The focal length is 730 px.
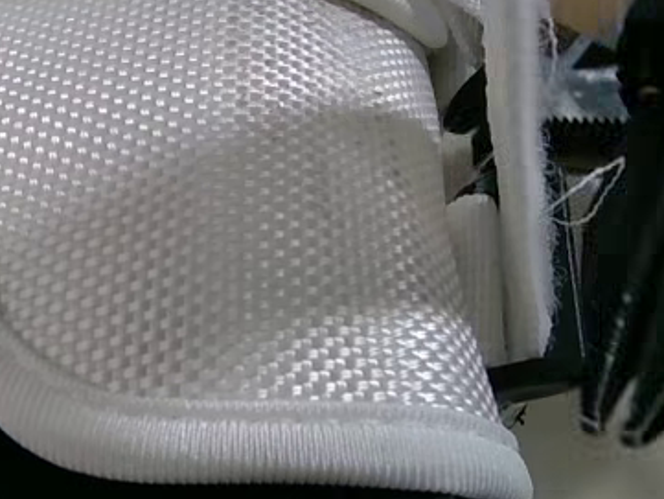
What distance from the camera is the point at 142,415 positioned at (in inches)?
2.26

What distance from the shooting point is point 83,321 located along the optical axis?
0.202ft

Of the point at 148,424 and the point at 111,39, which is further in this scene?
the point at 111,39

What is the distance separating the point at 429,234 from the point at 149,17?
0.039 meters

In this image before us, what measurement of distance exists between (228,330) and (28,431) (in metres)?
0.019

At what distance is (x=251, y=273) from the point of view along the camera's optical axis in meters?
0.064

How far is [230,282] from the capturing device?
0.207 feet

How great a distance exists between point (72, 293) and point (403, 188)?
3.4 centimetres

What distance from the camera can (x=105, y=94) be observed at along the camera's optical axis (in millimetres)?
73

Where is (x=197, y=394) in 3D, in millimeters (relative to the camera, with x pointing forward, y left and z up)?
(59, 11, -12)

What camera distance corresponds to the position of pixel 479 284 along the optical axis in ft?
0.252

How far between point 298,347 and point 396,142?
2.6 cm

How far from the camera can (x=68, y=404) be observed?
58mm

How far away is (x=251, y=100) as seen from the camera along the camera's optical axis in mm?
73

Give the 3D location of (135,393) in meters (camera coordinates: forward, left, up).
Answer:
(0.058, 0.016, -0.012)

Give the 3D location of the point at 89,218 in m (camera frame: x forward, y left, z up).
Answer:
(0.066, 0.023, 0.003)

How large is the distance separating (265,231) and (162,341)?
0.045ft

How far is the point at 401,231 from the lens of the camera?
71 millimetres

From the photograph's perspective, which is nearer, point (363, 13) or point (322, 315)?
point (322, 315)
